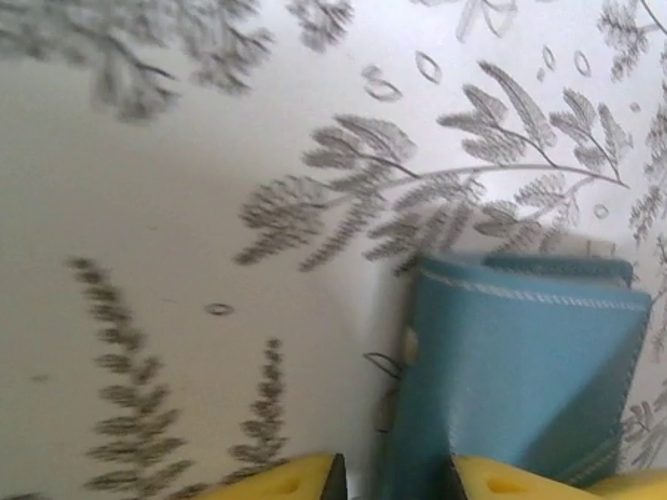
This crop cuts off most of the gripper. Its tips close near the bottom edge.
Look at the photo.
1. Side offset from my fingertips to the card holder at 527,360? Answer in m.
right: 0.023 meters
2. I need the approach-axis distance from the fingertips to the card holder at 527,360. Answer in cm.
1.4 centimeters
